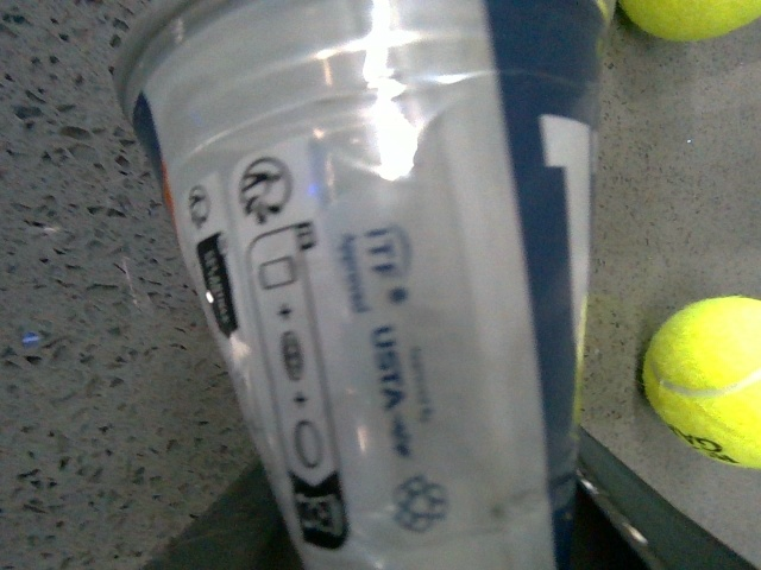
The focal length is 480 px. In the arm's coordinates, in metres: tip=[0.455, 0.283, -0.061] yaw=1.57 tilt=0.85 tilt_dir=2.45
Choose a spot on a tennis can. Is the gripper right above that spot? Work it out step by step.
Tennis can: at (392, 273)
Spot straight below the gripper: (336, 382)
Error right in the image ≈ -0.035 m (as if seen from straight overhead; perspective puts the point's pixel right of the landing spot)
Error up in the image ≈ 0.019 m
Image right, in the arm's axes = (cos(yaw), sin(yaw)) = (cos(1.57), sin(1.57)) = (0.001, 1.000)
Image up, in the arm's axes = (-sin(yaw), cos(yaw)) = (-1.000, 0.001)
Move = error right * image right + error up * image up = -0.035 * (0.001, 1.000) + 0.019 * (-1.000, 0.001) = (-0.019, -0.035) m
Goal = tip + move = (0.455, 0.283) + (-0.019, -0.035) = (0.436, 0.248) m
Distance to move = sqrt((-0.019)^2 + (-0.035)^2) = 0.040 m
Lined up (within 0.02 m)? 0.040 >= 0.02, so no
